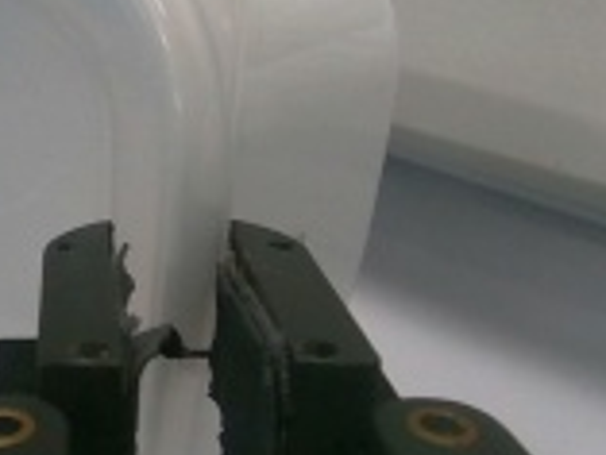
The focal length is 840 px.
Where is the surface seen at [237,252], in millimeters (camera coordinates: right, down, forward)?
(-8, 3, 100)

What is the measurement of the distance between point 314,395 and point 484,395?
0.461ft

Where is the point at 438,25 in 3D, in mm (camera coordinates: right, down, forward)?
(38, -60, 267)

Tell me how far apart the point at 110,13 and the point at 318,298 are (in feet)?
0.130

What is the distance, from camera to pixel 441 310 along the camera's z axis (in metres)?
0.224

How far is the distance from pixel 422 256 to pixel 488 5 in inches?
3.32

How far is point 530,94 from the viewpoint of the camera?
243mm

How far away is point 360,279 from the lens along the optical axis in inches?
9.14

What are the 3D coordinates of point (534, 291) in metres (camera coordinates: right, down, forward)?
(0.054, 0.016, 0.224)

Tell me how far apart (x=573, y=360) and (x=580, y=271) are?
2.5cm

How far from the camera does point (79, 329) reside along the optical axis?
0.255 ft

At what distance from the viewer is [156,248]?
9.8cm

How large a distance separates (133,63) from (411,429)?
50mm

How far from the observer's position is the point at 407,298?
22.7 centimetres

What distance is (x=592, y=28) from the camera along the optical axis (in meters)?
0.256

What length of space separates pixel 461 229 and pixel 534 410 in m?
0.054

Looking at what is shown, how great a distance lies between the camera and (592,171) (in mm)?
224

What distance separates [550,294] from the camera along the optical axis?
22.3cm
